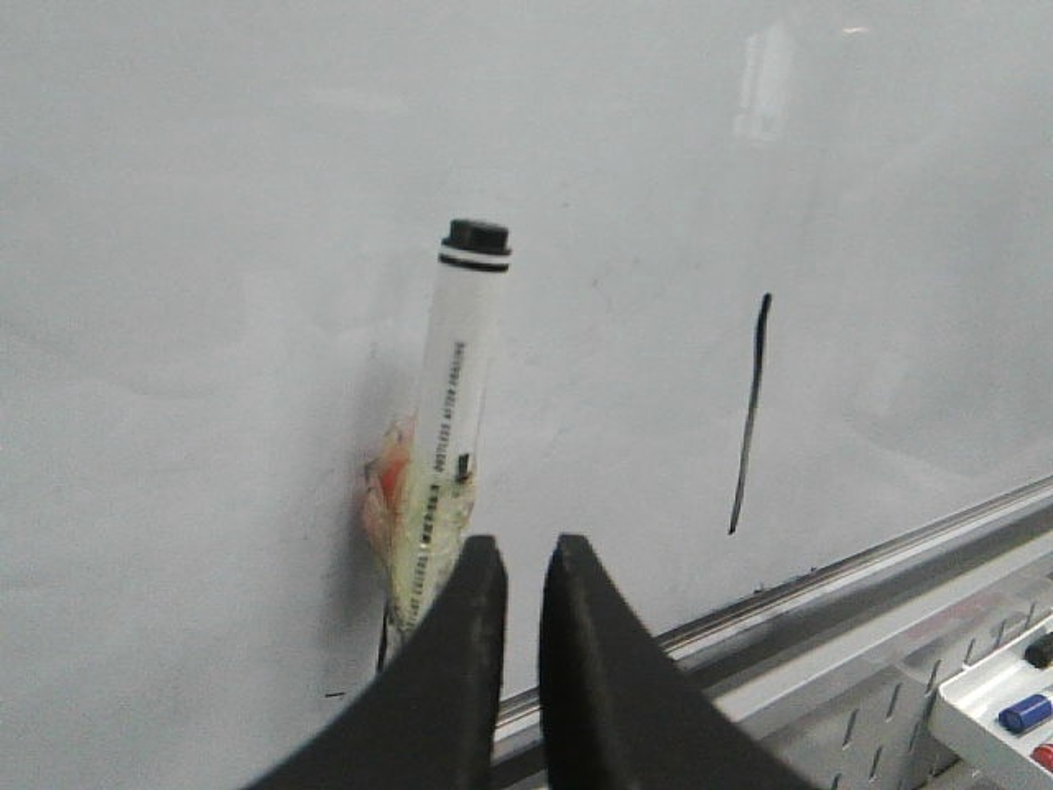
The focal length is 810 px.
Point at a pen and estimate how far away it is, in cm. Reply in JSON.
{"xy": [448, 428], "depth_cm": 18.0}
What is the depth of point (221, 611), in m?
0.180
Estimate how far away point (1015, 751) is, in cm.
43.2
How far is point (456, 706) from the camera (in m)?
0.072
